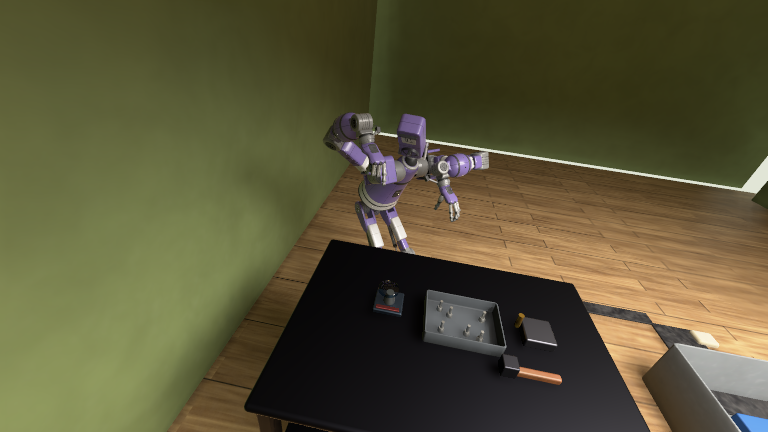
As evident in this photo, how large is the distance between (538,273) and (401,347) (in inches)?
85.11

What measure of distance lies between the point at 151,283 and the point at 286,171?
1273 mm

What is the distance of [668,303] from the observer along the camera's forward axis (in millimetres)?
2662

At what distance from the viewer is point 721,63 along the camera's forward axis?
15.081ft

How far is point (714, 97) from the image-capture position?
4.82 m

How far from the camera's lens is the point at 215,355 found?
180.1 centimetres

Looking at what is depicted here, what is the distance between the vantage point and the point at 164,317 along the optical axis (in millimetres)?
1340

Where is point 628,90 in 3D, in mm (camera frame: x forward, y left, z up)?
(4956, -3945, 2025)

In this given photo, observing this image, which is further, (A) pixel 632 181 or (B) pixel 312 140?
(A) pixel 632 181

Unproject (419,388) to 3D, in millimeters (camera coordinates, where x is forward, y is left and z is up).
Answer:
(1010, -117, -567)

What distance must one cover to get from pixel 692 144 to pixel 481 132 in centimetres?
348.1

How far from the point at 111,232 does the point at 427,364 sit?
3.830 feet

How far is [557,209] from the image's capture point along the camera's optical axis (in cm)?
396.1

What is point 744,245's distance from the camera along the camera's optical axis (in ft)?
12.10

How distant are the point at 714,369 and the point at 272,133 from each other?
3130mm

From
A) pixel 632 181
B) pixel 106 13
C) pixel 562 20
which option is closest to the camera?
pixel 106 13

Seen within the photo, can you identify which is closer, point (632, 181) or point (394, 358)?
point (394, 358)

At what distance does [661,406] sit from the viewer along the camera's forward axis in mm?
1834

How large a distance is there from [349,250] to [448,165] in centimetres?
65.0

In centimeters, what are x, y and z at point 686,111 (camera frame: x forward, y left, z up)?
(497.8, -490.3, 169.4)

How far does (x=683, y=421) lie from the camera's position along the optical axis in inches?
66.50

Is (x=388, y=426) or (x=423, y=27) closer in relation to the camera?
(x=388, y=426)

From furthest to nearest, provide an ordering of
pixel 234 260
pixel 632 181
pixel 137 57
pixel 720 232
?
pixel 632 181
pixel 720 232
pixel 234 260
pixel 137 57
